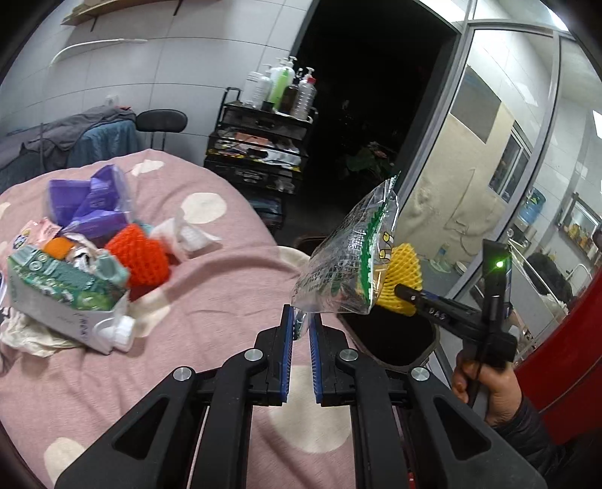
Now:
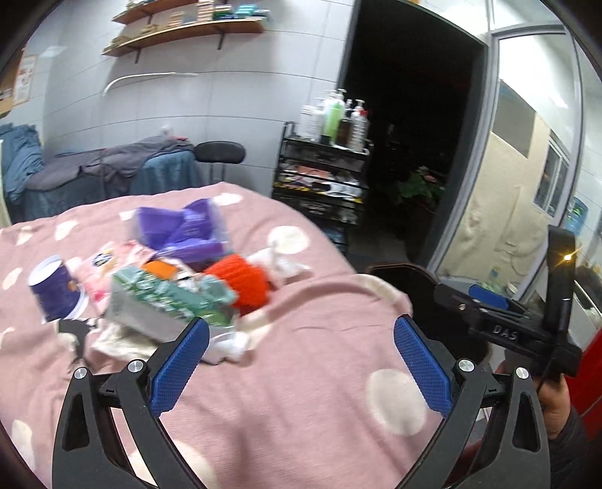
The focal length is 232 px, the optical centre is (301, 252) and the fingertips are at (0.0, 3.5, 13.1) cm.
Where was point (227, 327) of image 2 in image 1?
[109, 311]
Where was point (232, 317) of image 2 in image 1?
[120, 299]
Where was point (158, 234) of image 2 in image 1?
[67, 208]
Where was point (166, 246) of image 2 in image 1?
[73, 220]
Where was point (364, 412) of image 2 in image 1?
[264, 423]
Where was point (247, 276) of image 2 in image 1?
[138, 250]
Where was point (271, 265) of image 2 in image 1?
[174, 236]
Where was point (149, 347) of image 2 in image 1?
[47, 336]
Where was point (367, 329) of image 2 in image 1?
[276, 314]
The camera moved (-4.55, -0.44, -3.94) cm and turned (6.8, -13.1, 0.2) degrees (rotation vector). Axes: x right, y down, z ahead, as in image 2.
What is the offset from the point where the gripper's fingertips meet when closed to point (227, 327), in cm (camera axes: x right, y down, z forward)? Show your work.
In image 1: (109, 311)
Lens distortion: too large to triangulate
Estimated depth ≈ 18.0 cm
Right of the camera ≈ -6.3 cm
Down from the camera ≈ 6.3 cm
Offset = (right, down, depth) − fingertips = (-6.3, 6.3, 18.0) − (0.0, 3.5, 13.1) = (-6.3, 2.8, 4.9) cm
Between the fingers? no
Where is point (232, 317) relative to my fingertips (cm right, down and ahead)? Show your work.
In image 1: (120, 299)
Lens distortion: too large to triangulate
Estimated depth ≈ 19.8 cm
Right of the camera ≈ -6.3 cm
Down from the camera ≈ 5.9 cm
Offset = (right, down, depth) − fingertips = (-6.3, 5.9, 19.8) − (0.0, 3.5, 13.1) = (-6.3, 2.4, 6.7) cm
Between the fingers? no
